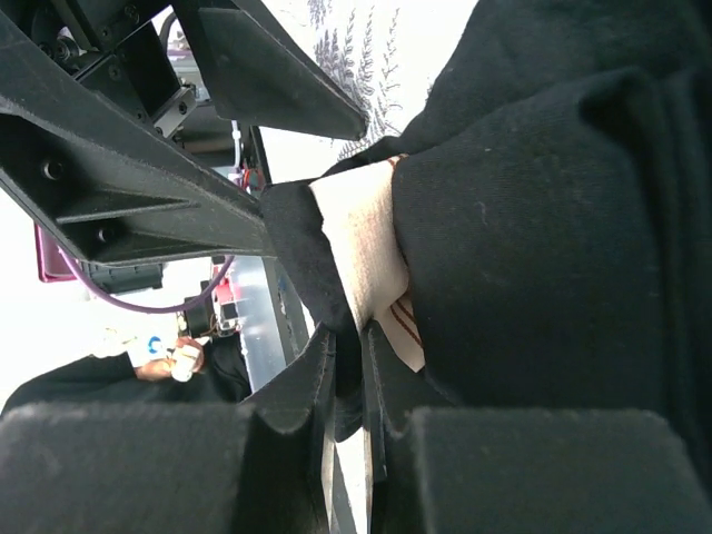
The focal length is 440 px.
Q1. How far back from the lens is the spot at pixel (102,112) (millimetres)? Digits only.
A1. 120

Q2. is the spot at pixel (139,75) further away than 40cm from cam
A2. no

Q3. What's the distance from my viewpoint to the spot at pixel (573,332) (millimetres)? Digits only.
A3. 96

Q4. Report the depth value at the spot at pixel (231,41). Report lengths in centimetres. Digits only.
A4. 17.1

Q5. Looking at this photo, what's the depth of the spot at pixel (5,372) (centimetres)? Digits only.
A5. 161.4

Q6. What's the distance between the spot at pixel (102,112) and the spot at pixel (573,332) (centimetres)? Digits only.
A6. 13.4

